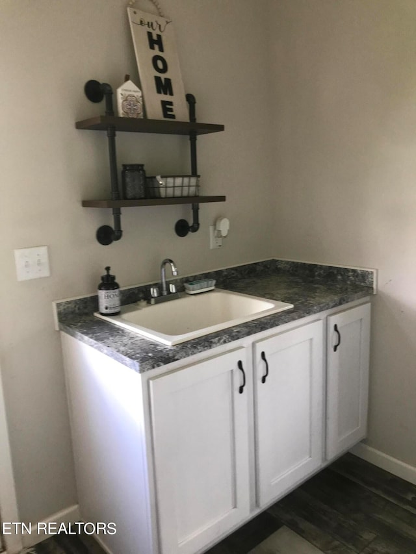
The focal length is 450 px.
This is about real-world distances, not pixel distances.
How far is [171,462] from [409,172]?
4.82 ft

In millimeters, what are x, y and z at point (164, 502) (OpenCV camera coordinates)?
(-135, 695, 1388)

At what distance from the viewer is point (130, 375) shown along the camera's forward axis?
134 cm

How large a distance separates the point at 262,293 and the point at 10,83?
126 cm

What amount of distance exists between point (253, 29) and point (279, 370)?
1672 mm

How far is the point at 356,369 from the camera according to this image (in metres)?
2.06

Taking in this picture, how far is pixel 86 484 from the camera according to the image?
179 cm

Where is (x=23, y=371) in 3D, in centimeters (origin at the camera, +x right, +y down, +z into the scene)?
(-69, 35, 168)

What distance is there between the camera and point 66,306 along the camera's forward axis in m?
1.74

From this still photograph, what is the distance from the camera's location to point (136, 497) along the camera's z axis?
1.44 meters

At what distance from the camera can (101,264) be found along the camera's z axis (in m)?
1.83

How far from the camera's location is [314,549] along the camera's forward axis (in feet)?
5.64

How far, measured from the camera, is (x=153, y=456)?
4.46 ft

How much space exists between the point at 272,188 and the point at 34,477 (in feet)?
5.79

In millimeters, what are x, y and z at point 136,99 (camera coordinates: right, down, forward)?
(-275, -681, 1723)

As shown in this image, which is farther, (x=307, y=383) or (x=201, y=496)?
(x=307, y=383)

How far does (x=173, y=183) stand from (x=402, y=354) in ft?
4.16

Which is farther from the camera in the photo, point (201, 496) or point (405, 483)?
point (405, 483)

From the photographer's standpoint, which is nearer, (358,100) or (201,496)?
(201,496)

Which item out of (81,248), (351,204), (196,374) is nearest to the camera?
(196,374)

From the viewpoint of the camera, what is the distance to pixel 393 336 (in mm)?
2049

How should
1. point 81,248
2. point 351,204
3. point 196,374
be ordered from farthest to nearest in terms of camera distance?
1. point 351,204
2. point 81,248
3. point 196,374

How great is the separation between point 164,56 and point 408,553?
2.16 metres
